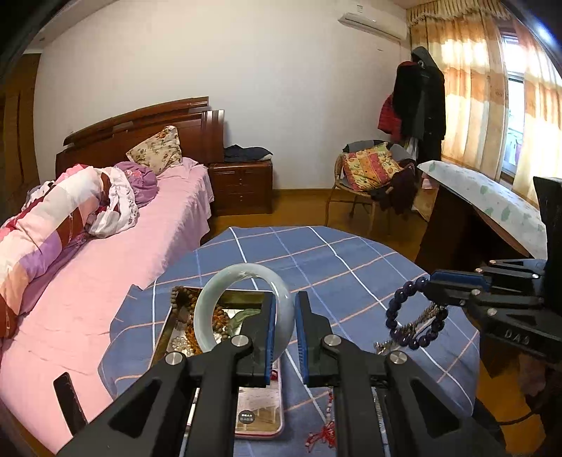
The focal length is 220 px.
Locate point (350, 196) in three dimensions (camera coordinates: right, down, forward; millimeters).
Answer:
(695, -478, 2125)

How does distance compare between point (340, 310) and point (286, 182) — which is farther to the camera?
point (286, 182)

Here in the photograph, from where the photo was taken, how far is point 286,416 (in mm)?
192

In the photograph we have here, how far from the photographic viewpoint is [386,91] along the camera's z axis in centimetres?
180.1

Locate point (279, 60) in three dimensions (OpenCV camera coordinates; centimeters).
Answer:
(-3.3, -173.0, 150.9)

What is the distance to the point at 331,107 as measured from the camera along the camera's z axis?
6.104 ft

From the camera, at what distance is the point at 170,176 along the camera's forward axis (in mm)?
1398

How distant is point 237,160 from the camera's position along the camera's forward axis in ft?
5.721

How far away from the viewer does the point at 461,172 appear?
0.840 metres

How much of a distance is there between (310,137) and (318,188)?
585mm

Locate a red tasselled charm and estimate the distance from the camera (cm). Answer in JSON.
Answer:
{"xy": [325, 427], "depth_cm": 17.6}

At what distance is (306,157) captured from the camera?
213.2cm

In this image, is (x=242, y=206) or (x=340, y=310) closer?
(x=340, y=310)

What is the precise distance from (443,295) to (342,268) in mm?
285

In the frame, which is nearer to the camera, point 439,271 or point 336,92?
point 439,271

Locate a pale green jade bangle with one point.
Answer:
[225, 278]

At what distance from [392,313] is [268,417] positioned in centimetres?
17.8

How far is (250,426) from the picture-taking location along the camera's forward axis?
0.567 ft

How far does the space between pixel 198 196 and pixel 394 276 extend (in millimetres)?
1202
